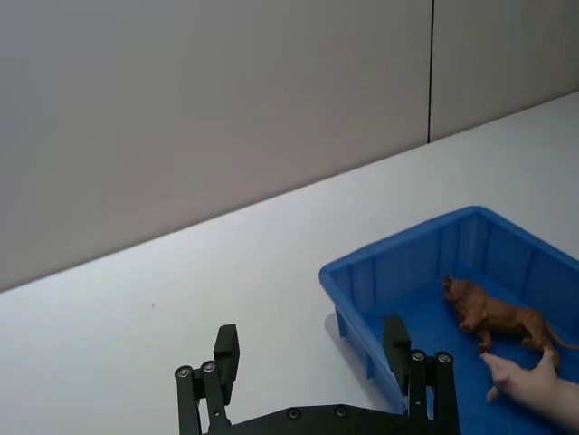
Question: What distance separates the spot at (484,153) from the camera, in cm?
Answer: Approximately 56.5 centimetres.

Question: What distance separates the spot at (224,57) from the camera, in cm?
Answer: Approximately 43.0 centimetres.

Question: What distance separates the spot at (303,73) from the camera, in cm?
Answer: Approximately 47.9 centimetres.

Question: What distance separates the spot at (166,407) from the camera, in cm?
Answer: Approximately 28.6 centimetres.

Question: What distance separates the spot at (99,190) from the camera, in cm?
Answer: Approximately 43.6 centimetres.

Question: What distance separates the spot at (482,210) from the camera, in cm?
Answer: Approximately 32.3 centimetres.

